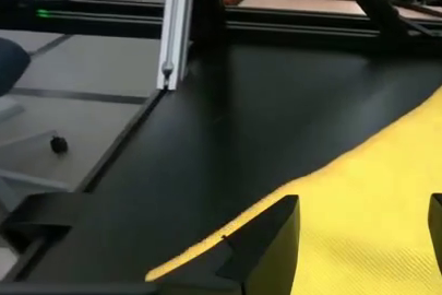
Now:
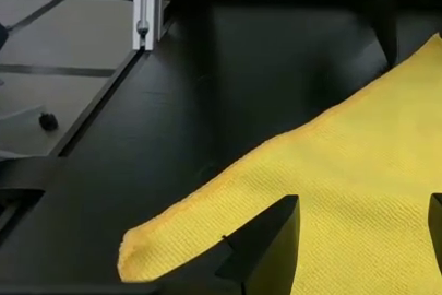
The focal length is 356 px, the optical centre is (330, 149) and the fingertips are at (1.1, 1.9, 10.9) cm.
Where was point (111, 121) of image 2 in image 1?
[135, 159]
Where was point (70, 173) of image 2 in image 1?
[95, 210]
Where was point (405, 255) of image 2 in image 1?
out of view
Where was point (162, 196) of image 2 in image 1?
[181, 236]
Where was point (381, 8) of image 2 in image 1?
[392, 56]
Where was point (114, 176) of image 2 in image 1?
[136, 215]
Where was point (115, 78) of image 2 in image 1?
[138, 116]
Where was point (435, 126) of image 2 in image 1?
out of view
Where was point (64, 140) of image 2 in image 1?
[89, 176]
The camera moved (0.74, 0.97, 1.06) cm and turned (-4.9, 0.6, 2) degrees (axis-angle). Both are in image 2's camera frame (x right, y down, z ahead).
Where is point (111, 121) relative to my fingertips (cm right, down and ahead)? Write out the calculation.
Match in image 1: (135, 159)
Lens distortion: small
Without the rotation = (135, 159) rotated by (4.9, -0.6, -2) degrees = (130, 135)
Parallax in x = 130 − 111 = 19 px
Pixels from centre = 130 − 330 = -200 px
Depth = (focal length × move right − pixels from centre × move ahead) / parallax = (356 × 0.74 − (-200) × 1.06) / 19 = (263.44 − (-212)) / 19 = 475.44 / 19 = 25.0 cm
Right of the camera = (x − centre x) × depth / focal length = (111 − 330) × 25.0 / 356 = -15.4 cm
Down from the camera = (y − centre y) × depth / focal length = (121 − 149) × 25.0 / 356 = -2.0 cm
From the fingertips = (right, down, depth) − fingertips = (-15.4, -2.0, 25.0) − (1.1, 1.9, 10.9) = (-16.5, -3.9, 14.1) cm
Between the fingers? no
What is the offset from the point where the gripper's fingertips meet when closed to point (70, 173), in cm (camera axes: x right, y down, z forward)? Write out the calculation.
Match in image 1: (95, 210)
Lens distortion: small
Without the rotation = (95, 210) rotated by (4.9, -0.6, -2) degrees = (94, 188)
Parallax in x = 94 − 70 = 24 px
Pixels from centre = 94 − 330 = -236 px
Depth = (focal length × move right − pixels from centre × move ahead) / parallax = (356 × 0.74 − (-236) × 1.06) / 24 = (263.44 − (-250.16)) / 24 = 513.6 / 24 = 21.4 cm
Right of the camera ≈ -15.9 cm
Down from the camera ≈ 1.5 cm
From the fingertips = (right, down, depth) − fingertips = (-15.9, 1.5, 21.4) − (1.1, 1.9, 10.9) = (-17.0, -0.4, 10.5) cm
Between the fingers? no
